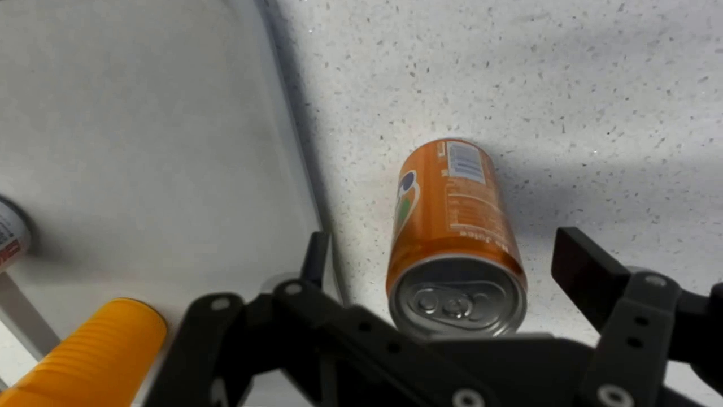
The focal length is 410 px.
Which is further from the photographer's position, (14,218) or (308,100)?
(14,218)

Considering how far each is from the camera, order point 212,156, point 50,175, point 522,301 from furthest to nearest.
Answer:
point 50,175, point 212,156, point 522,301

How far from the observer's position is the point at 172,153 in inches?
10.31

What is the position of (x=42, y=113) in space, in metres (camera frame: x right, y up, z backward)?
(-0.202, 0.053, -0.258)

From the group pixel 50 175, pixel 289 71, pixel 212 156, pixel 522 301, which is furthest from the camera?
pixel 50 175

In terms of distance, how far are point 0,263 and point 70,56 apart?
0.532ft

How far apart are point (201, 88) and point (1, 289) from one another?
27.9 cm

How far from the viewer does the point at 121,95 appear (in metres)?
0.245

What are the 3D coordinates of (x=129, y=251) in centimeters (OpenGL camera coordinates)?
(-17.9, -4.0, -31.4)

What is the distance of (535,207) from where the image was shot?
0.253m

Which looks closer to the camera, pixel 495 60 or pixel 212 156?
pixel 495 60

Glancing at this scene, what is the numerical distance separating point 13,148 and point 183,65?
0.146 m

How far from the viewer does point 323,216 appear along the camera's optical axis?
277mm

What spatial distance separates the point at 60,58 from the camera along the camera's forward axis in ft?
0.777

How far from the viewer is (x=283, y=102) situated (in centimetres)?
21.8

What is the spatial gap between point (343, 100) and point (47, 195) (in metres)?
0.229

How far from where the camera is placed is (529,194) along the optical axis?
0.817 feet

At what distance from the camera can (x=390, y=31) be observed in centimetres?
20.9

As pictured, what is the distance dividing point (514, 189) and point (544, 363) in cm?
17.5

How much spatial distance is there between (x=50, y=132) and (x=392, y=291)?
0.814 ft

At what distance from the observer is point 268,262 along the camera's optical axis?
30.2 centimetres

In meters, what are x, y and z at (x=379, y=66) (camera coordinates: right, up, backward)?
(0.007, 0.070, -0.219)

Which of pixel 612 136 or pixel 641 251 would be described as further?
pixel 641 251
